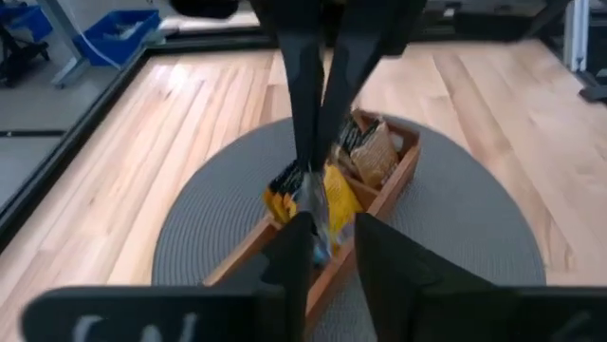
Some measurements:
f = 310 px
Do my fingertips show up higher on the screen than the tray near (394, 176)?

Nope

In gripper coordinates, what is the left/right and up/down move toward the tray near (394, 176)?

2.8 in right, then 1.8 in down

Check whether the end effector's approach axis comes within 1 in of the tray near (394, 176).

Nope

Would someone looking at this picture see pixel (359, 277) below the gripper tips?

Yep

